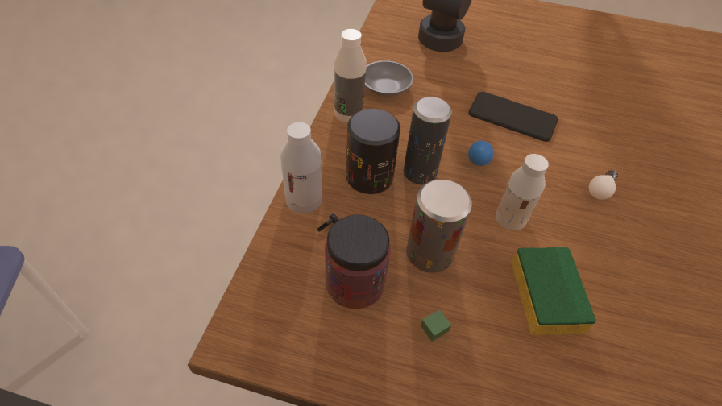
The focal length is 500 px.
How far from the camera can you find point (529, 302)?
619 millimetres

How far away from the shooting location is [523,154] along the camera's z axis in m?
0.82

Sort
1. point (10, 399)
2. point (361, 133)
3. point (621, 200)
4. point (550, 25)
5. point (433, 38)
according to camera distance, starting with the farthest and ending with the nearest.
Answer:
point (550, 25) > point (433, 38) > point (621, 200) > point (361, 133) > point (10, 399)

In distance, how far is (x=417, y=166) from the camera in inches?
28.83

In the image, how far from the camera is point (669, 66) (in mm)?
995

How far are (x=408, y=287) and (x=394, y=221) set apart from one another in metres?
0.11

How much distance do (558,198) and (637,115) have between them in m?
0.28

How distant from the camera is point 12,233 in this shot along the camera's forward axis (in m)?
1.79

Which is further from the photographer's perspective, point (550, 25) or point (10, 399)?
point (550, 25)

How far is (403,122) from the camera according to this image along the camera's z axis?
2.807ft

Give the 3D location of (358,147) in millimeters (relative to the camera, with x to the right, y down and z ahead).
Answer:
(-4, -77, 677)

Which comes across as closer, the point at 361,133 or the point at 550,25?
the point at 361,133

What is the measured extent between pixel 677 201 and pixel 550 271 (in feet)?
0.96

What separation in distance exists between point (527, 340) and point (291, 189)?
14.30 inches

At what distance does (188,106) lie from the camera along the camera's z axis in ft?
7.41

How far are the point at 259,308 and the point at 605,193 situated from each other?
0.53 m

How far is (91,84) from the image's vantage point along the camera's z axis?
2323mm

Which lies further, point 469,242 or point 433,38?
point 433,38

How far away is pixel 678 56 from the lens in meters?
1.02

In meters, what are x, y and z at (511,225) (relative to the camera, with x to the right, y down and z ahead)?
(0.215, 0.032, 0.710)

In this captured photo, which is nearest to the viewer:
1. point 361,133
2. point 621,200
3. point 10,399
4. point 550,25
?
point 10,399

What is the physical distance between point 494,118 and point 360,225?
40.1 centimetres

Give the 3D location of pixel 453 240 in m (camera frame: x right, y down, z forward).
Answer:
(0.113, 0.046, 0.609)
